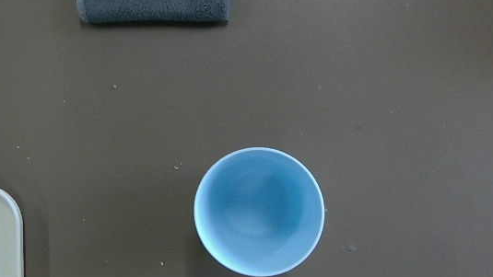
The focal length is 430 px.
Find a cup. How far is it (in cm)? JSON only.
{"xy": [259, 201], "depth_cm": 33.4}
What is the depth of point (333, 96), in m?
0.334
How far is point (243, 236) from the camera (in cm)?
33.1
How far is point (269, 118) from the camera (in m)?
0.338
